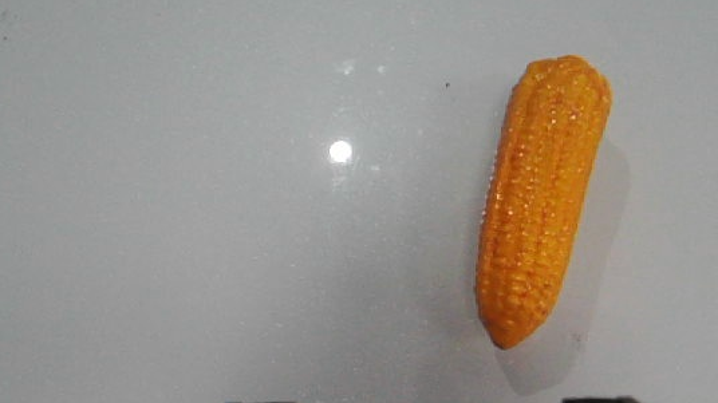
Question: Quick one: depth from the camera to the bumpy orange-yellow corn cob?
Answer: 29.2 cm

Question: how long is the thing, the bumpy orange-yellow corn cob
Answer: 13.5 cm

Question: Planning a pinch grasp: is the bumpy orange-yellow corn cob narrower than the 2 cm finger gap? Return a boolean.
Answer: False

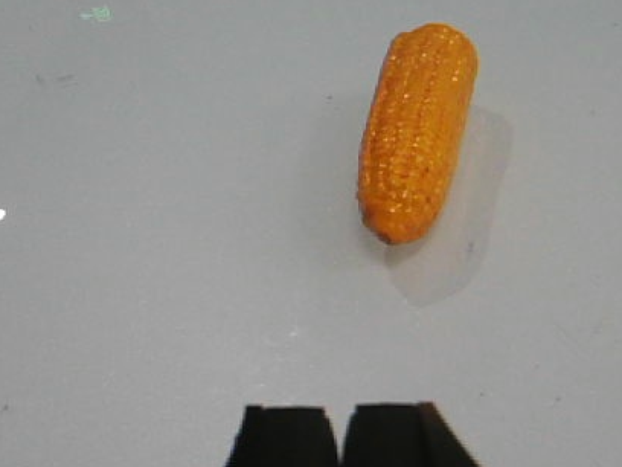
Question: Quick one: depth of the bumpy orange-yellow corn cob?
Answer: 33.0 cm

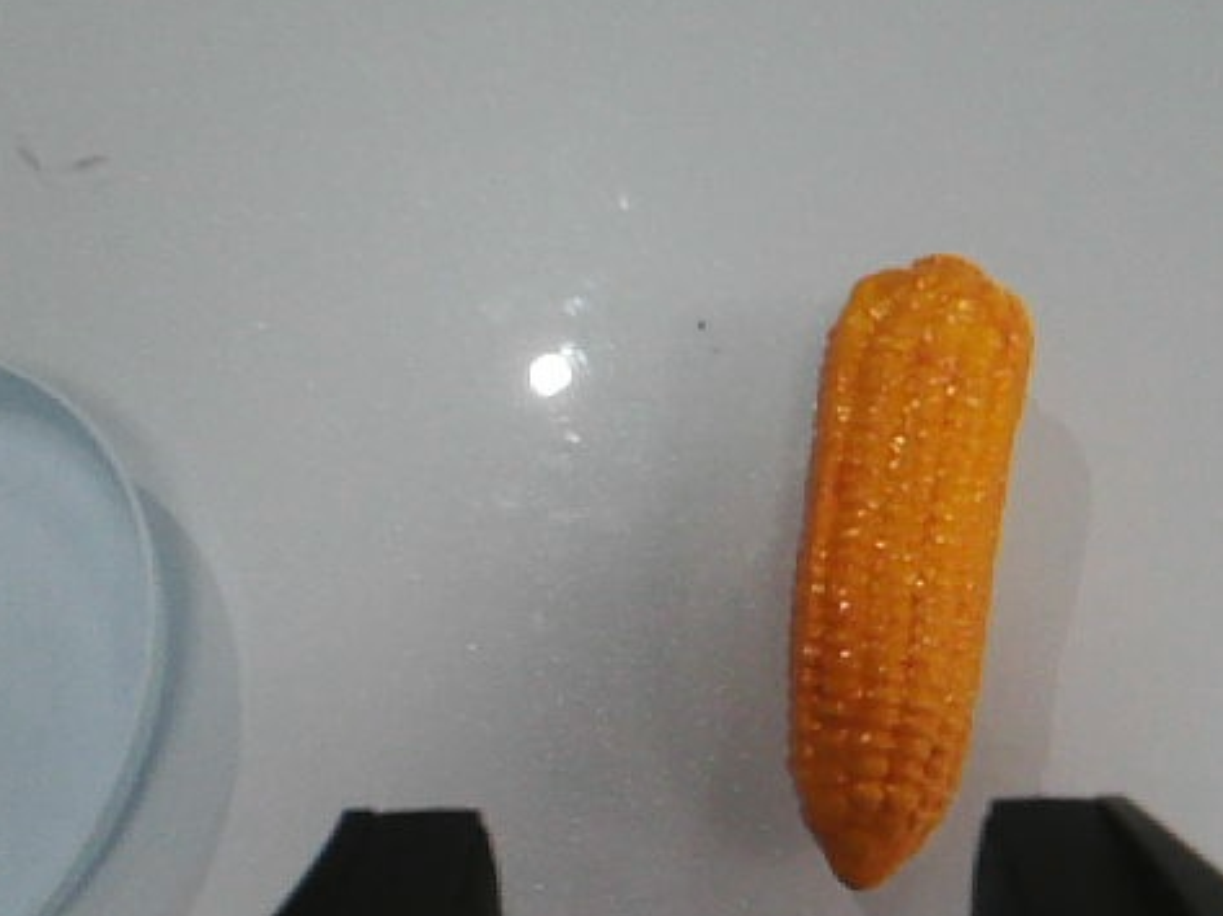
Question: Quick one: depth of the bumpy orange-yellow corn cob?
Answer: 27.3 cm

